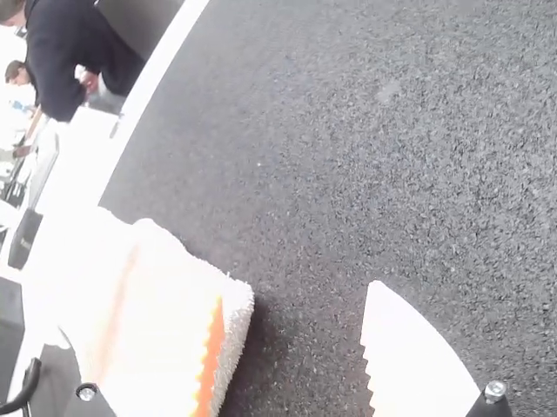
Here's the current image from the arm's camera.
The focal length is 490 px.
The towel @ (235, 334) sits 23 centimetres from the camera.
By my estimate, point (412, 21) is 24 centimetres from the camera.
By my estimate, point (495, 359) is 14 centimetres from the camera.
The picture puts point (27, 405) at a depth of 56 centimetres.
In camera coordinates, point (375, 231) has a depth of 21 centimetres.
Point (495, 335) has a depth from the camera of 15 centimetres.
